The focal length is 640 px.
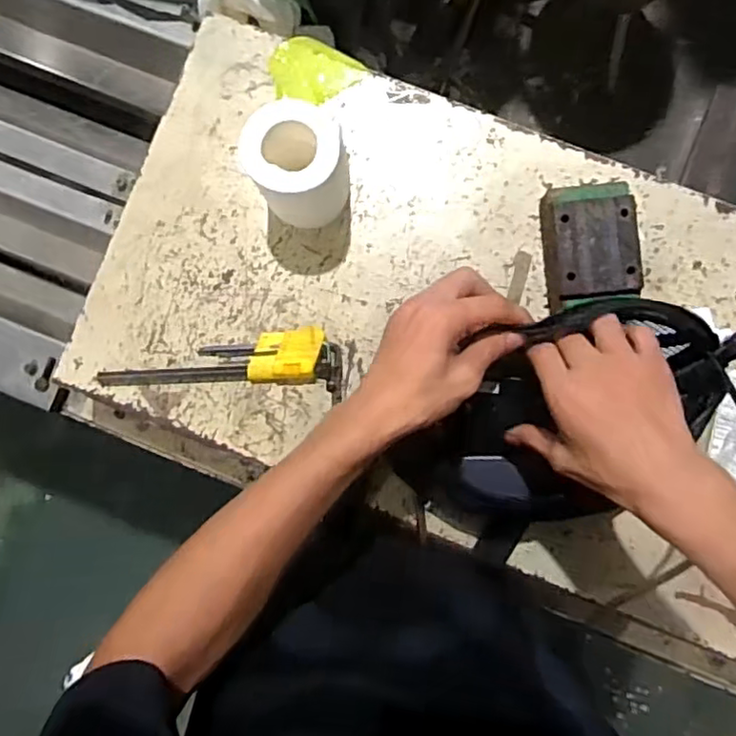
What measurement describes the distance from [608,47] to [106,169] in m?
1.122

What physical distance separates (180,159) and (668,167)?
124.2cm

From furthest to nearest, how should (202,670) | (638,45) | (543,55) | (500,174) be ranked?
(543,55), (638,45), (500,174), (202,670)

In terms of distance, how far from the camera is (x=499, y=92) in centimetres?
151.2

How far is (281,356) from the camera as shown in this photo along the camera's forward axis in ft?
1.881

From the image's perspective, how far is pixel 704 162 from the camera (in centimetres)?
146.9

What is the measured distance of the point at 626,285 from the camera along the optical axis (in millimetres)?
537

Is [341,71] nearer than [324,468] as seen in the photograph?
No

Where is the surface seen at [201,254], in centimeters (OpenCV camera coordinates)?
(-15.7, -10.8, 60.4)

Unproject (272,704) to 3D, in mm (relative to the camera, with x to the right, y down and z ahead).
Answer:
(-56, 195, 371)

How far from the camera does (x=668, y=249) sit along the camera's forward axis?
1.917ft

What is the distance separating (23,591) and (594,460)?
5.084ft

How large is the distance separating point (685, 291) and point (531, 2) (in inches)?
46.48

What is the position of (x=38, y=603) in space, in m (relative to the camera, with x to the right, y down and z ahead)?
(-0.793, 0.568, 1.538)

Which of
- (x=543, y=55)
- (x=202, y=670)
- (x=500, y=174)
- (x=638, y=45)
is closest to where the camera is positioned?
(x=202, y=670)

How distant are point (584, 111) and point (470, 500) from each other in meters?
1.195

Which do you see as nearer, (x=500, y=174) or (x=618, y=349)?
(x=618, y=349)

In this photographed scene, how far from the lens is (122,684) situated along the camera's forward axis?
34.6cm

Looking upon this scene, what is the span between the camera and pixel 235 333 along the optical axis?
0.599 metres

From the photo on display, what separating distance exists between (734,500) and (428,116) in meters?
0.415

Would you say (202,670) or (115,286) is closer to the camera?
(202,670)

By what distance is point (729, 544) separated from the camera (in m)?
0.358

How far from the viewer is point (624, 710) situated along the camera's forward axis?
1.395 m
